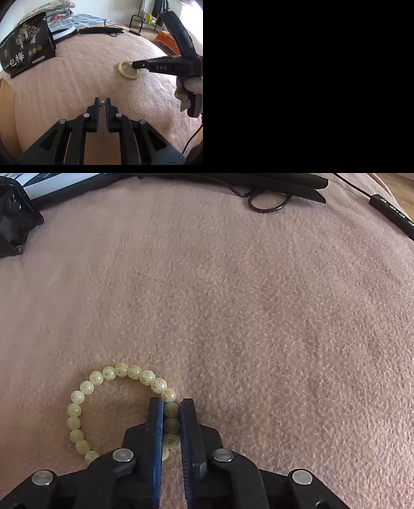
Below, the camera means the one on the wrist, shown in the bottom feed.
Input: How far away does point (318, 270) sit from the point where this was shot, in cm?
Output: 17.0cm
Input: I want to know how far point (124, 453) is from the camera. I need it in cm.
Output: 7.3cm
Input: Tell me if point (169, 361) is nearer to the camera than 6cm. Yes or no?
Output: No
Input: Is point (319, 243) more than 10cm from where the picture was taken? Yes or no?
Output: Yes
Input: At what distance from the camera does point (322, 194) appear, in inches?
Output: 9.0in
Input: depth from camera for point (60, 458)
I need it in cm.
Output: 11.0cm
